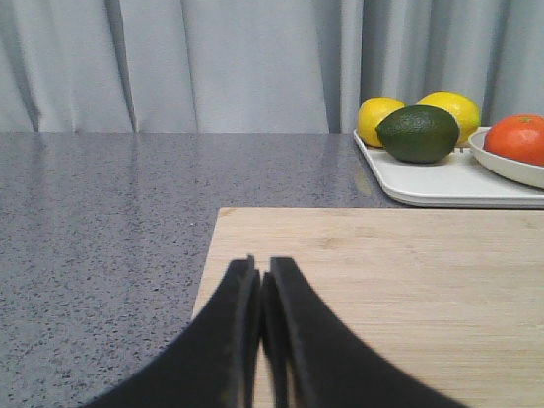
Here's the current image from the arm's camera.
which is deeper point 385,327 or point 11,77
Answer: I think point 11,77.
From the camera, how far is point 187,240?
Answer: I'd estimate 14.6 inches.
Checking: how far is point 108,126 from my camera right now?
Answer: Close to 27.0 inches.
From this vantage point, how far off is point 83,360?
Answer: 9.7 inches.
